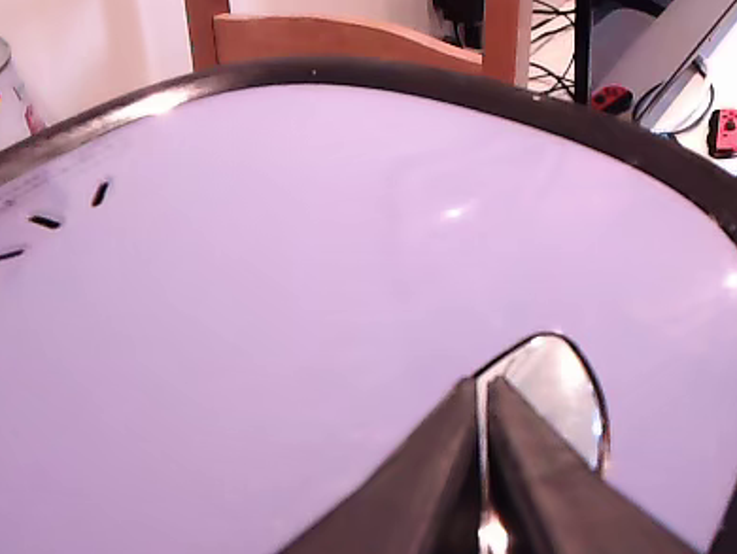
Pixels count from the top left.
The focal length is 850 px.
The spot at pixel (518, 422) nearer to the lens than the spot at pixel (722, 50)? Write 1 for yes and 0 for no.
Answer:
1
How far is the spot at pixel (656, 74) from me, looking through this camera? [metres]
Answer:
1.102
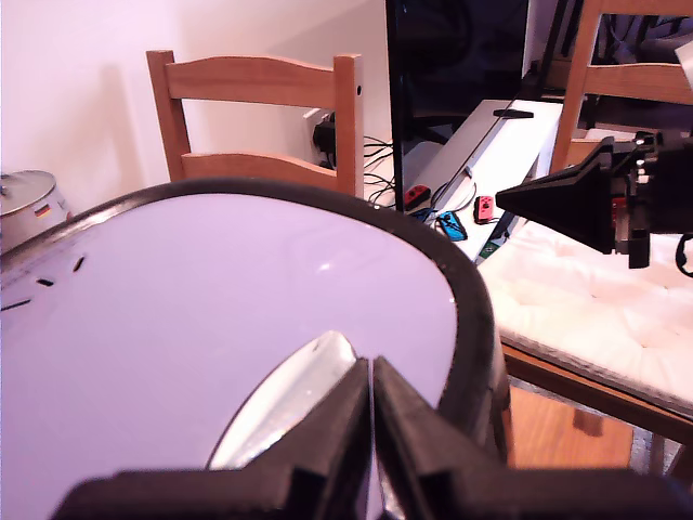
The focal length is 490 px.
The spot at pixel (437, 446) nearer to the lens than the spot at pixel (678, 405)? Write 1 for yes and 0 for no.
Answer:
1
How far is the spot at pixel (443, 200) from me, looking through this camera? [metres]
Answer:
1.079
